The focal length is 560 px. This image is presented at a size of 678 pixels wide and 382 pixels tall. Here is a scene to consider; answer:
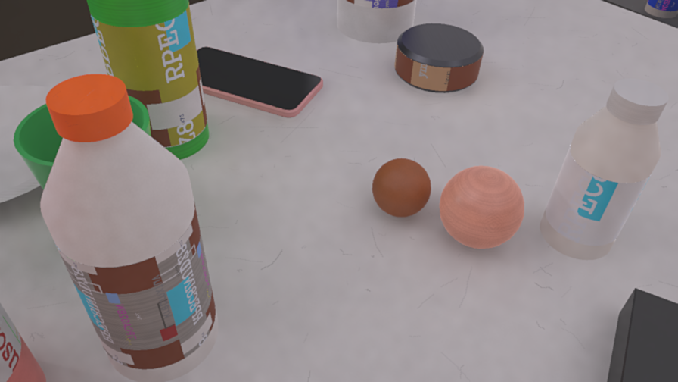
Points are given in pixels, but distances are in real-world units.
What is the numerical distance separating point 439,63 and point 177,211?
34.1 cm

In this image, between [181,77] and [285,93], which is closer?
[181,77]

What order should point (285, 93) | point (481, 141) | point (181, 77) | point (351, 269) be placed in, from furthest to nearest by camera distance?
point (285, 93) > point (481, 141) > point (181, 77) > point (351, 269)

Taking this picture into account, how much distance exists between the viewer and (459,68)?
52.0cm

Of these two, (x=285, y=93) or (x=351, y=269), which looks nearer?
(x=351, y=269)

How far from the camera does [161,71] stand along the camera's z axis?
0.398 metres

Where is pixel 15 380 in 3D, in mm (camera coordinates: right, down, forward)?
(-159, 93, 272)

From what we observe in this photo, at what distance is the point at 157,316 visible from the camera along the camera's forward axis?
0.273 meters

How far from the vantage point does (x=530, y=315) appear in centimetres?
35.1

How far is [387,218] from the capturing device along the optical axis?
16.18 inches

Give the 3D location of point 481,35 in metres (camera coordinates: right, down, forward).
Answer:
(0.163, -0.177, 0.633)

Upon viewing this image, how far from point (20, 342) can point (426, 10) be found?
0.563 metres

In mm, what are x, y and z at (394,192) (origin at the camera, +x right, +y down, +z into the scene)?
(39, 1, 385)

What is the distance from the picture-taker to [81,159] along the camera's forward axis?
8.82 inches

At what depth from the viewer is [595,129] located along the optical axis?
1.111 ft

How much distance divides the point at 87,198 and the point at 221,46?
401mm

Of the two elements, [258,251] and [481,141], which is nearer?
[258,251]

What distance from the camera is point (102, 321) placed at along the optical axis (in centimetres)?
27.5

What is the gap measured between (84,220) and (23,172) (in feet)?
0.808

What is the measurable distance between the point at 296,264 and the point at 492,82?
302mm

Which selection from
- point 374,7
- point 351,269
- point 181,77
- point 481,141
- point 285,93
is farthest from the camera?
point 374,7

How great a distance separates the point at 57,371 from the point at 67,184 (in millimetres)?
143

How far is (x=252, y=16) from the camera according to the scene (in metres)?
0.651
